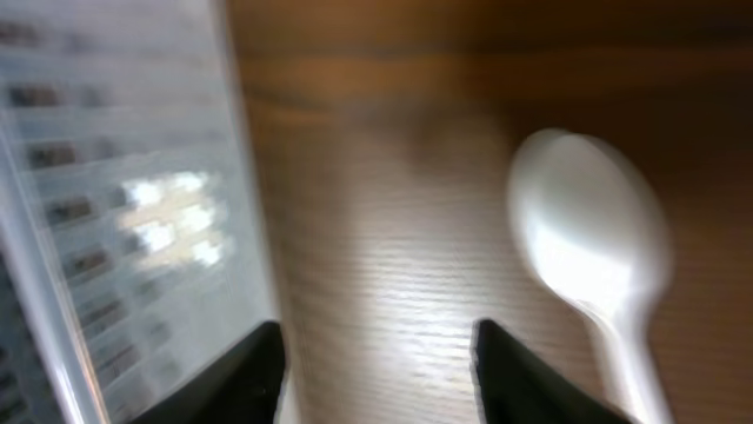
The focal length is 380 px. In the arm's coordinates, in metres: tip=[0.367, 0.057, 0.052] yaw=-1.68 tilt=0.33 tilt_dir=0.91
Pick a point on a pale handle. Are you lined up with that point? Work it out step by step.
Pale handle: pixel (637, 386)
Where the gripper would land: (417, 258)
Gap right in the picture: about 0.084 m
Gap up in the picture: about -0.041 m
Picture right, in the arm's axes = (cos(yaw), sin(yaw)) = (cos(-1.68), sin(-1.68)) = (-0.109, -0.994)
Picture up, in the arm's axes = (-sin(yaw), cos(yaw)) = (0.994, -0.109)
Move = gap right * picture right + gap up * picture up = 0.084 * (-0.109, -0.994) + (-0.041) * (0.994, -0.109) = (-0.050, -0.079) m
New position = tip + move = (0.367, 0.057) + (-0.050, -0.079) = (0.317, -0.022) m
Length of the move = sqrt((-0.050)^2 + (-0.079)^2) = 0.093 m
Lined up (within 0.02 m)? 0.093 >= 0.02, so no
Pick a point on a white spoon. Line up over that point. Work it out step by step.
White spoon: pixel (590, 231)
Where the gripper would land: (417, 258)
Gap right in the picture: about 0.059 m
Gap up in the picture: about 0.019 m
Picture right, in the arm's axes = (cos(yaw), sin(yaw)) = (cos(-1.68), sin(-1.68)) = (-0.109, -0.994)
Picture up, in the arm's axes = (-sin(yaw), cos(yaw)) = (0.994, -0.109)
Move = gap right * picture right + gap up * picture up = 0.059 * (-0.109, -0.994) + 0.019 * (0.994, -0.109) = (0.012, -0.061) m
New position = tip + move = (0.367, 0.057) + (0.012, -0.061) = (0.379, -0.004) m
Length of the move = sqrt(0.012^2 + (-0.061)^2) = 0.062 m
Lined up already (within 0.02 m)? 0.062 >= 0.02, so no
